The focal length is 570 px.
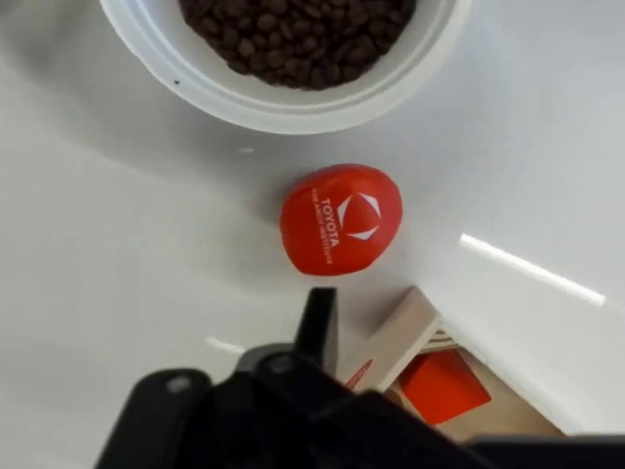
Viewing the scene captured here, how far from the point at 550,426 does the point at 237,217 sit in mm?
187

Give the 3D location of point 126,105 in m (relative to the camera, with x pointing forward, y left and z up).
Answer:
(0.289, 0.088, 0.062)

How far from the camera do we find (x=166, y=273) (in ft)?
0.983

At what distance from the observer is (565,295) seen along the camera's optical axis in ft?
0.984

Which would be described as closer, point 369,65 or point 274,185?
point 369,65

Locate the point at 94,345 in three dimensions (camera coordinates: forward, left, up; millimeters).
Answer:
(305, 109, -56)

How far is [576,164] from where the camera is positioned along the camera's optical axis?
0.952ft

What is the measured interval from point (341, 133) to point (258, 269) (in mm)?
81

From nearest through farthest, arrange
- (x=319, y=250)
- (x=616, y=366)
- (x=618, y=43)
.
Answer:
1. (x=319, y=250)
2. (x=618, y=43)
3. (x=616, y=366)

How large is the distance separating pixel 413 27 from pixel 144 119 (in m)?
0.136

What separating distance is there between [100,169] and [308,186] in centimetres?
10.8

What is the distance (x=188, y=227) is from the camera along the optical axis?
29.6cm

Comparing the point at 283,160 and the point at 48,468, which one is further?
the point at 48,468

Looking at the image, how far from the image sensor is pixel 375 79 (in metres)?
0.248

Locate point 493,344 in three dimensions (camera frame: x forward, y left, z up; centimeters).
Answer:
(30.4, -9.9, -6.0)

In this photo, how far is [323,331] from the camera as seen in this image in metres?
0.131

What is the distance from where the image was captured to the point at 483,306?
0.301 meters

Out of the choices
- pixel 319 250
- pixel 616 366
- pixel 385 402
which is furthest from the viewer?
pixel 616 366

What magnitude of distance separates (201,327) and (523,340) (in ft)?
0.565

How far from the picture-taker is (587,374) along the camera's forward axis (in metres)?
0.306

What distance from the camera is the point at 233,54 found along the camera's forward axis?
27.2 cm

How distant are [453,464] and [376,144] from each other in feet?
0.743

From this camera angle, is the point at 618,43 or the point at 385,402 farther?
the point at 618,43
